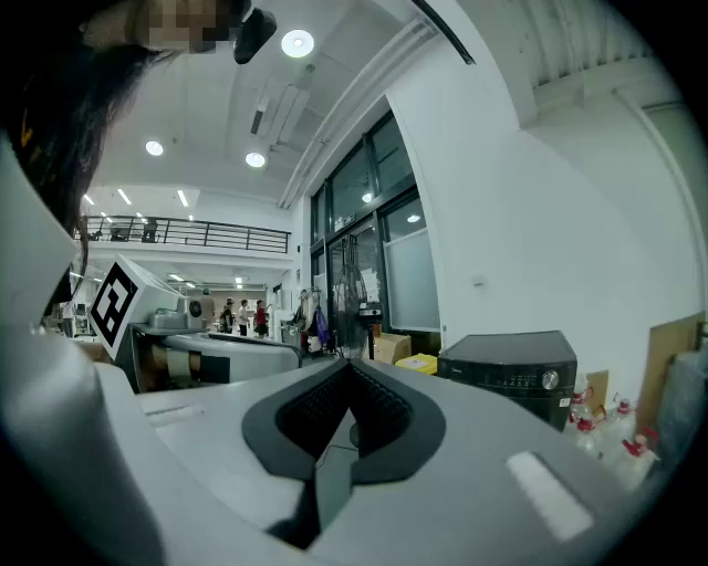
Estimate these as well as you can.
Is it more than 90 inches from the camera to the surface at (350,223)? Yes
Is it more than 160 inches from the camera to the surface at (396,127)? No
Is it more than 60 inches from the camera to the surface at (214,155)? Yes
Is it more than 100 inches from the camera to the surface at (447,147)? No
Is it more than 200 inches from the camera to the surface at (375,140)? No
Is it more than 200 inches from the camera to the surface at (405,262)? No
